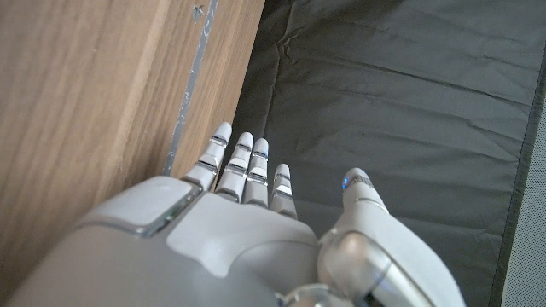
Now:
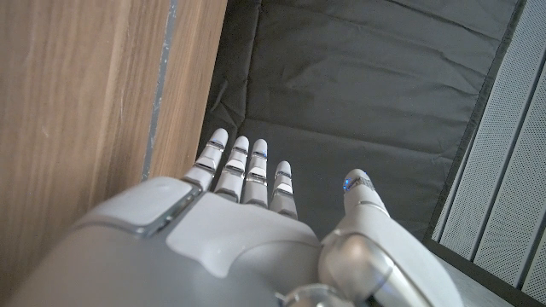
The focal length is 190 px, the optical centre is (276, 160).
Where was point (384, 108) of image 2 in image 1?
[409, 179]
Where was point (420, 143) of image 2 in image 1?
[457, 217]
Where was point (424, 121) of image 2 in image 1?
[458, 192]
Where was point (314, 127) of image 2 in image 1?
[332, 200]
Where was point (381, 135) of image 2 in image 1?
[410, 208]
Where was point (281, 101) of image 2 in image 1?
[295, 173]
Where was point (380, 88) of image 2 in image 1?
[402, 157]
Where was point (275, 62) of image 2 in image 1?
[289, 135]
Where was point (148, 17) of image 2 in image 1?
[150, 139]
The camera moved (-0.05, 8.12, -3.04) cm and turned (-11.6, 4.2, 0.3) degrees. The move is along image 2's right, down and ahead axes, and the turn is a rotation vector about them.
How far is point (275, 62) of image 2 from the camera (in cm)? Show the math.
Same point in image 1: (289, 135)
Lens distortion: small, but non-square pixels can throw off triangulation
Estimated depth ≈ 50.6 cm
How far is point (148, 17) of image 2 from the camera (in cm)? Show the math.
Same point in image 1: (150, 139)
Lens distortion: small, but non-square pixels can throw off triangulation
Estimated depth ≈ 19.2 cm
